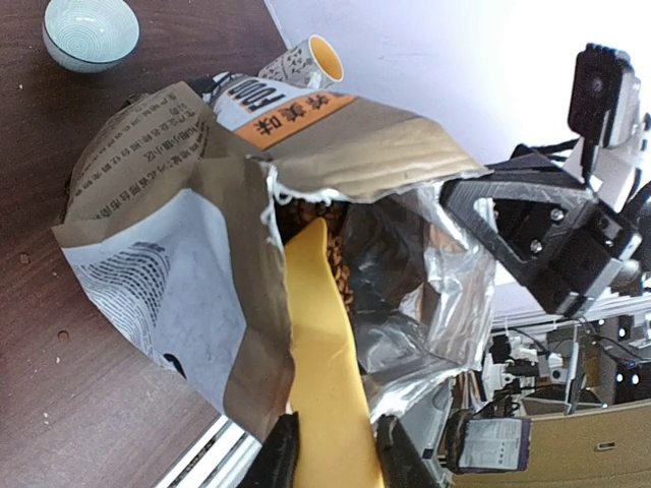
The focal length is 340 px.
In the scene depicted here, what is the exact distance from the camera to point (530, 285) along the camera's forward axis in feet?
0.571

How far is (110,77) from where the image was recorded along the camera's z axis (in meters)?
0.301

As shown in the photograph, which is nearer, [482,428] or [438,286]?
[438,286]

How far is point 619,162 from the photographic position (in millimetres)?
143

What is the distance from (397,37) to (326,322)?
64.5cm

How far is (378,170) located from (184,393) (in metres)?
0.321

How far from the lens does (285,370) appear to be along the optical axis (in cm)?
11.1

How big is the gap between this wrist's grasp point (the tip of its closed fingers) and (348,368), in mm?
20

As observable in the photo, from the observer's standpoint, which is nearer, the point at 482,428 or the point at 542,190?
the point at 542,190

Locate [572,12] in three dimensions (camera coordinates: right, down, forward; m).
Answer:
(0.422, -0.428, 0.402)

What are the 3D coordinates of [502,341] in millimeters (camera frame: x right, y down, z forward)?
(649, 337, 1185)

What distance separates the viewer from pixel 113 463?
0.764ft

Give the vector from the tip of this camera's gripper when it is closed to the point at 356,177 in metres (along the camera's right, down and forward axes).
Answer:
(0.006, -0.078, 0.017)

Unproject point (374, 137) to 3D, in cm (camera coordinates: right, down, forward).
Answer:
(1.4, -4.1, 11.7)

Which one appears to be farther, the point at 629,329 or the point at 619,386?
the point at 619,386

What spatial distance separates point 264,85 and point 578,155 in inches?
7.35

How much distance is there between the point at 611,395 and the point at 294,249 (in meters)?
4.543

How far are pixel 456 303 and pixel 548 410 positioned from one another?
12.417 ft

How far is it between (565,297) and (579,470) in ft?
9.532

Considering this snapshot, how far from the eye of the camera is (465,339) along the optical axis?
0.191 m

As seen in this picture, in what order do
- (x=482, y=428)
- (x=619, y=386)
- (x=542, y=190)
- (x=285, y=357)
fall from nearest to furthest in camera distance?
(x=285, y=357), (x=542, y=190), (x=482, y=428), (x=619, y=386)

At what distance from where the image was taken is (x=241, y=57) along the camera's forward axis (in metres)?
0.493

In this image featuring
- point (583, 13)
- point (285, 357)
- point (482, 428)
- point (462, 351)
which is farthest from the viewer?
point (482, 428)

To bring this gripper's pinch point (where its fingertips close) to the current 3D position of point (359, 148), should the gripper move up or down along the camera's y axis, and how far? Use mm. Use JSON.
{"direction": "up", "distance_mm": 89}

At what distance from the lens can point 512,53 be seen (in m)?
0.493

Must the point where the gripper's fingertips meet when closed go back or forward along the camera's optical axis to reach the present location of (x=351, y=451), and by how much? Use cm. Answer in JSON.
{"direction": "back", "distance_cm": 1.8}

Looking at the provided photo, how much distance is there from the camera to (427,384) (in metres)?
0.187
